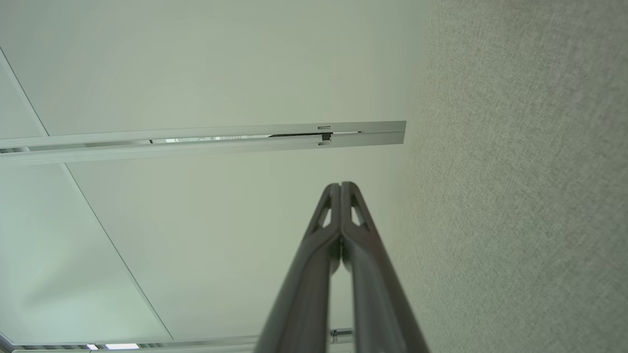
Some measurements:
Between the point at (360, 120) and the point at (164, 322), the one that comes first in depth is the point at (360, 120).
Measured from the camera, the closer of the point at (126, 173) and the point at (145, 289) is the point at (126, 173).
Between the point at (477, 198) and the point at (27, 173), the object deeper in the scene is the point at (27, 173).
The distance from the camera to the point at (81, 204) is 87 centimetres.
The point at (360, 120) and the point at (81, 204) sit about 88 centimetres from each other.
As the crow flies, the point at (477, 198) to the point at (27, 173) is 113 centimetres.
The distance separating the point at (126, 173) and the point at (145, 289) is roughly 54 centimetres.
